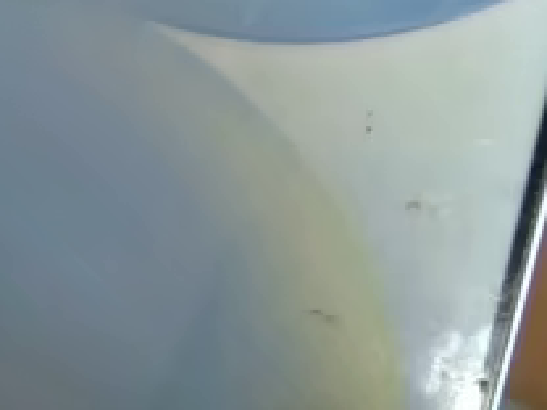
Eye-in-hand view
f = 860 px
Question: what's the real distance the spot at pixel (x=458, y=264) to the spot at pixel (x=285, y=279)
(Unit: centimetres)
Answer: 1.5 centimetres.

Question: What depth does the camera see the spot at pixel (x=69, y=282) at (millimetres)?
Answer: 73 millimetres.

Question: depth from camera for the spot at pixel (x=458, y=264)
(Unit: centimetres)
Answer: 8.1 centimetres.

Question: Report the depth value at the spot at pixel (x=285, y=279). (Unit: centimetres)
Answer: 7.7 centimetres.

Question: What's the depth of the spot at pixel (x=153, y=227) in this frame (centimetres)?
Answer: 7.3 centimetres.

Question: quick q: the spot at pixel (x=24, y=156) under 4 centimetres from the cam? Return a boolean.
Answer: False

